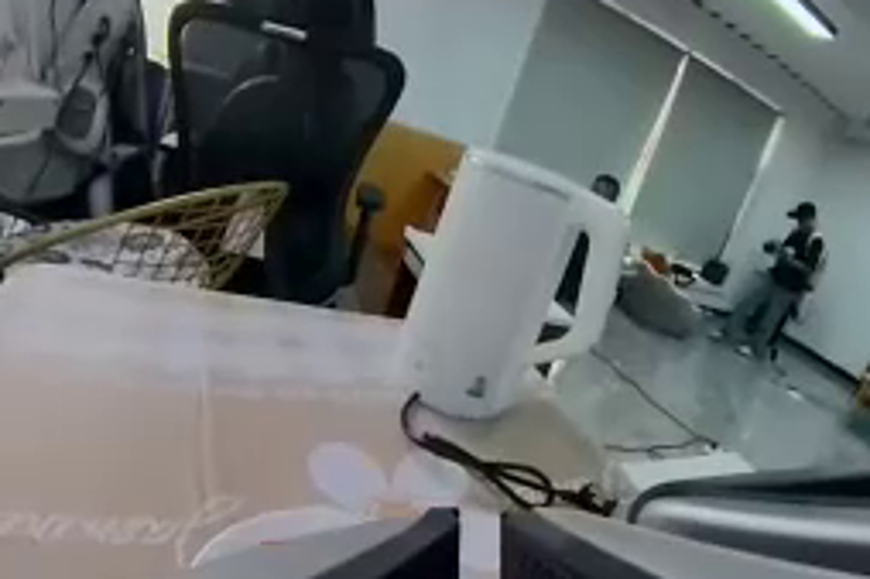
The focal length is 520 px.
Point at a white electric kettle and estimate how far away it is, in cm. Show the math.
Pixel: (498, 279)
Edge pixels: (423, 268), (605, 328)
Span in the image = √((605 − 423)² + (328 − 268)²) = 192 px
Real span ≈ 18.6 cm
Distance = focal length × real span / span in the image = 520 × 18.6 / 192 = 50.4 cm
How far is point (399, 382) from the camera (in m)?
0.540
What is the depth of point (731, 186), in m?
5.221
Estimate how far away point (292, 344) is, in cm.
53.6
